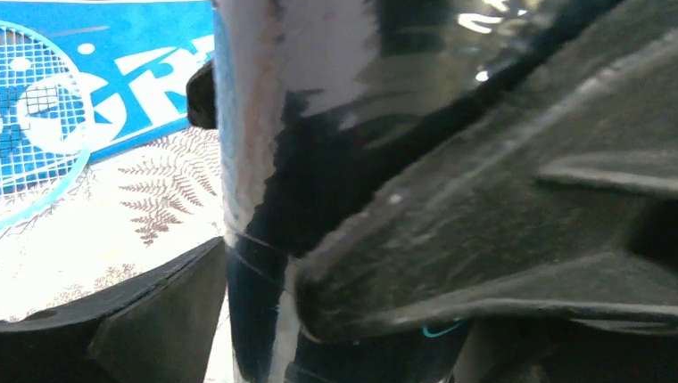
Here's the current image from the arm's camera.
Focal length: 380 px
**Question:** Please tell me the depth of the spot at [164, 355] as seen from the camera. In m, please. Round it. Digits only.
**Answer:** 0.08

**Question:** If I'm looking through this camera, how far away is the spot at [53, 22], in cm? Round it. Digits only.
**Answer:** 42

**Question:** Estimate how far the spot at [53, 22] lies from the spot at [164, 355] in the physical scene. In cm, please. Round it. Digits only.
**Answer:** 49

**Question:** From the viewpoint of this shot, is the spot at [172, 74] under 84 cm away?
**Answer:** Yes.

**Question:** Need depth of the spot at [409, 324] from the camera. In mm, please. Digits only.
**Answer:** 56

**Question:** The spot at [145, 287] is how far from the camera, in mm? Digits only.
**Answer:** 87

